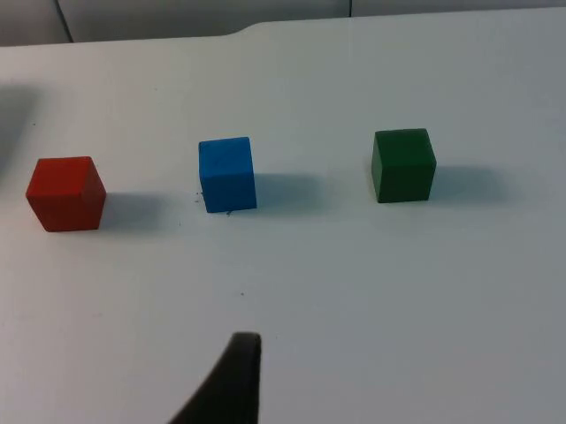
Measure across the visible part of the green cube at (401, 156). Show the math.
Physical size ≈ 6.8 cm
Opposite edges: (400, 130), (405, 201)
Size in the image = √((405 - 400)² + (201 - 130)²) = 71 px
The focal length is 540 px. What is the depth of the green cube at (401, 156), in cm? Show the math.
Distance from the camera = focal length × physical size / size in the image = 540 × 6.8 / 71 = 51.7 cm
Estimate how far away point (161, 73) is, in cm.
68.0
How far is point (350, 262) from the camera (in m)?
0.48
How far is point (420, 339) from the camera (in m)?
0.43
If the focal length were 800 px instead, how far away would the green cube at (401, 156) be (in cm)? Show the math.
Distance from the camera = focal length × physical size / size in the image = 800 × 6.8 / 71 = 76.6 cm
